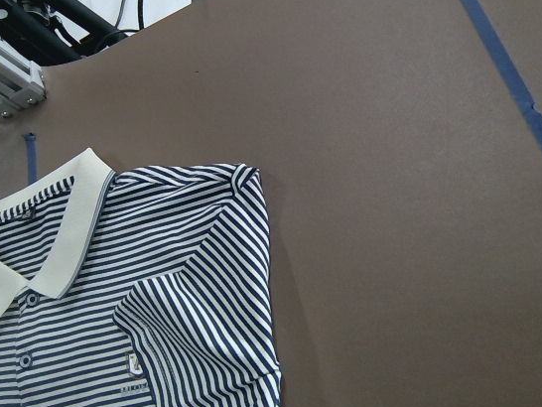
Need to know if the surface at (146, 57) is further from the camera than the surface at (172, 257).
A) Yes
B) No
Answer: A)
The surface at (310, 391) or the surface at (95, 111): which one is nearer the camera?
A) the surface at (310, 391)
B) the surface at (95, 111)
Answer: A)
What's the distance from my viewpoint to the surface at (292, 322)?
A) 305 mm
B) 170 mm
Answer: A)
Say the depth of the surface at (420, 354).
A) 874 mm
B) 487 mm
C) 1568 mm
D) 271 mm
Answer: D)
